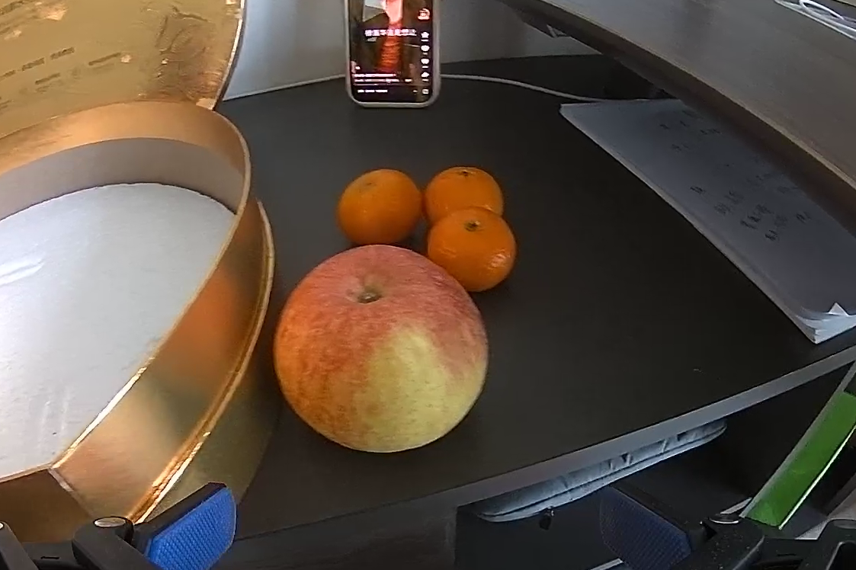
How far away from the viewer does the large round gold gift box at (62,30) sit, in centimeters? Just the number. 32.6
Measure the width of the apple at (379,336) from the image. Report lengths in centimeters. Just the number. 7.9
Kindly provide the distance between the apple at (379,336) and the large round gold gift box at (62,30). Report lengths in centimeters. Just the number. 38.9
